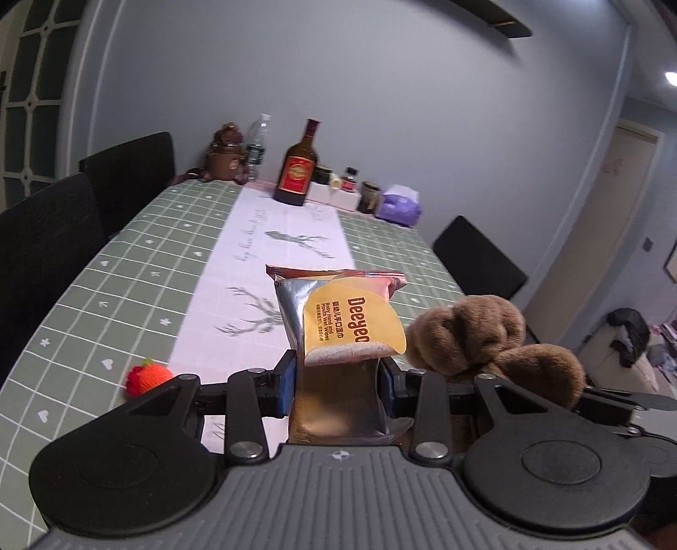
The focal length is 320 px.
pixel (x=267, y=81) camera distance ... 31.9 inches.
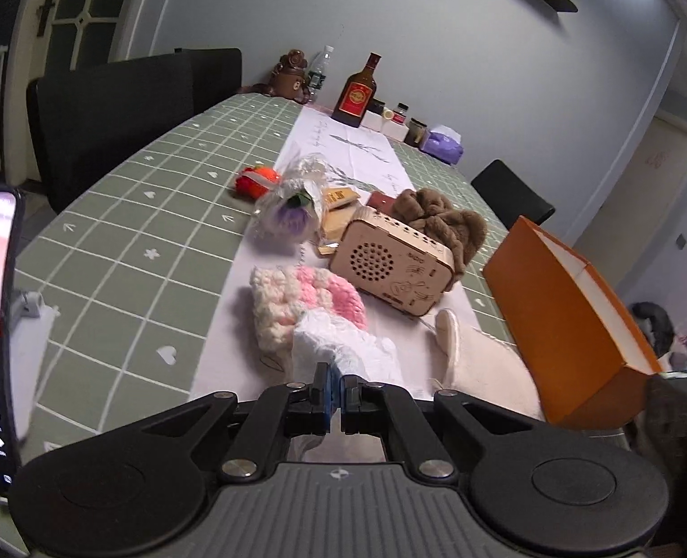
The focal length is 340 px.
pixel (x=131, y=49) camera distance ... 33.2 inches.
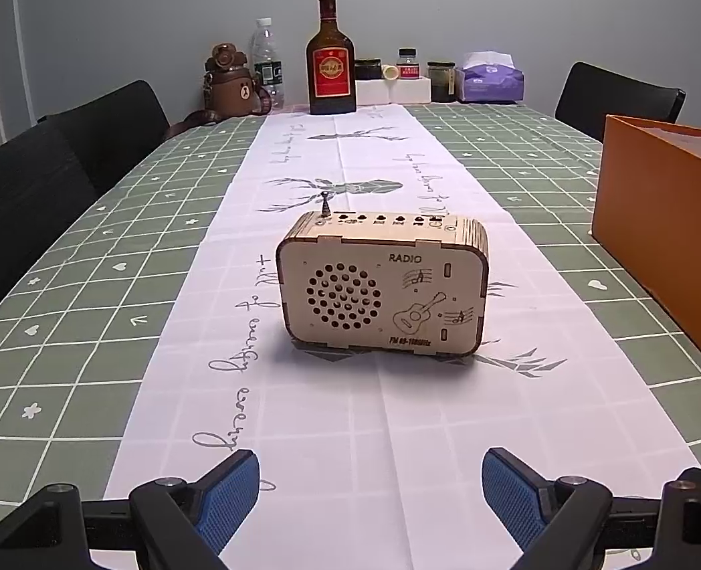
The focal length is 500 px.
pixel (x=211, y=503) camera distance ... 4.1 inches.
